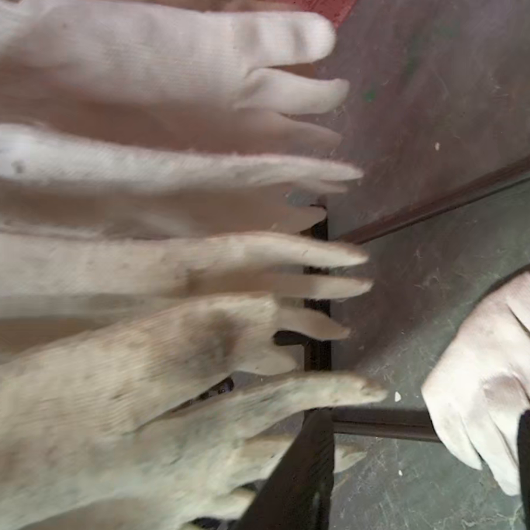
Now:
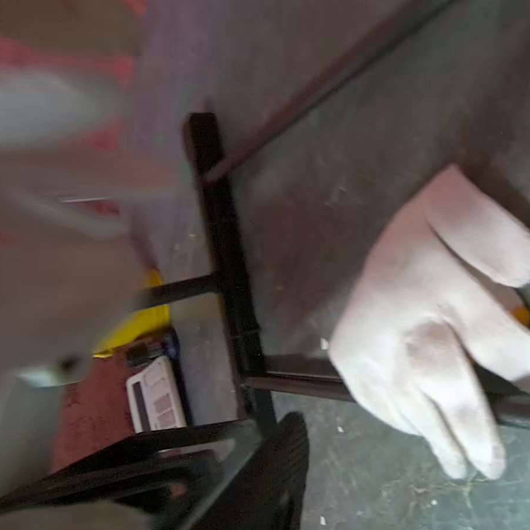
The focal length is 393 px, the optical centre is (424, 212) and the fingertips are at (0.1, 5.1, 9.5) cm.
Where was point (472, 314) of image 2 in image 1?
out of view
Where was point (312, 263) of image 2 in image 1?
[397, 329]
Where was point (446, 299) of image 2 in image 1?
[516, 360]
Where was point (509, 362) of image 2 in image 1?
out of view
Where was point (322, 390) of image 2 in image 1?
[394, 431]
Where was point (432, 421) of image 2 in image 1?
[500, 447]
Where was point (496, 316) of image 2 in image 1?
out of view
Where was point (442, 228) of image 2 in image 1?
[518, 311]
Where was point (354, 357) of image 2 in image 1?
[441, 397]
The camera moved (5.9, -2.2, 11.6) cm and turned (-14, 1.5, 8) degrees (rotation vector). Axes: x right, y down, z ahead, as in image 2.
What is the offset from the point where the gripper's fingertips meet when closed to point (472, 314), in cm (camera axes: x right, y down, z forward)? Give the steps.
Same point in image 1: out of view, so can't triangulate
Estimated depth ≈ 18.9 cm
Right of the camera ≈ 2.3 cm
Down from the camera ≈ 4.6 cm
Offset = (right, down, depth) − fingertips = (2.3, 4.6, 18.9) − (0.1, 5.1, 9.5) = (2.2, -0.5, 9.4) cm
Between the fingers? no
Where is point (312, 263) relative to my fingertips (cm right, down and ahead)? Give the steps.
Same point in image 1: (397, 329)
Lens distortion: small
Corrected for the turn = (397, 329) rotated by (14, -1.5, -8) degrees = (397, 233)
Parallax in x = 397 − 312 = 85 px
Pixels from centre = 397 − 424 = -27 px
Depth = (focal length × move right − pixels from centre × move ahead) ÷ parallax = (393 × 5.9 − (-27) × 11.6) ÷ 85 = (2318.7 − (-313.2)) ÷ 85 = 2631.9 ÷ 85 = 31.0 cm
Right of the camera ≈ -8.8 cm
Down from the camera ≈ 3.7 cm
Offset = (right, down, depth) − fingertips = (-8.8, 3.7, 31.0) − (0.1, 5.1, 9.5) = (-8.9, -1.4, 21.5) cm
Between the fingers? no
